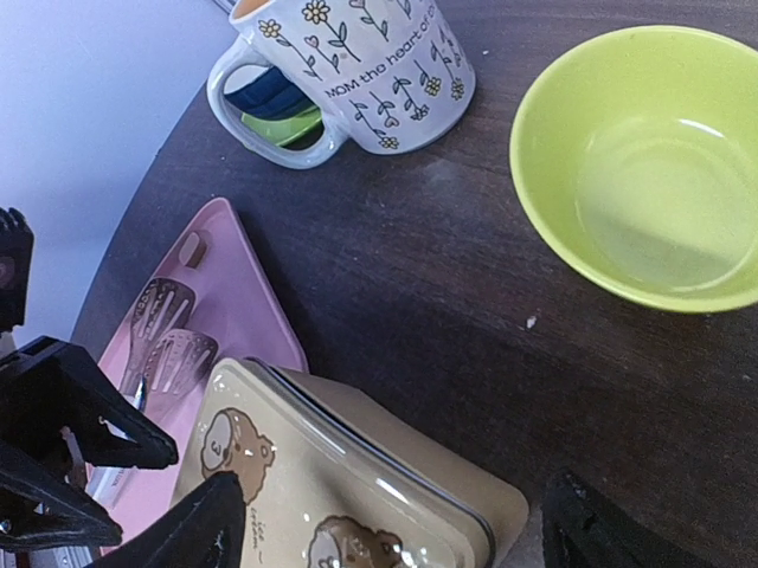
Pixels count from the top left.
Prompt: Was the camera aimed too far left to have the small pale bowl near x=635, y=133 centred?
Response: Yes

Prompt: To slide the small pale bowl near x=635, y=133 toward the centre of the photo, which side of it should I push, right or left?
Response: Right

Prompt: With y pointing up, when moving the mouse from the lid to the mug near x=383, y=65, is the vertical offset negative or positive?
Response: Positive

Prompt: If a depth map placed the mug at the distance where the lid really is, would the mapped distance for the mug be too low or too high?
Response: Too low

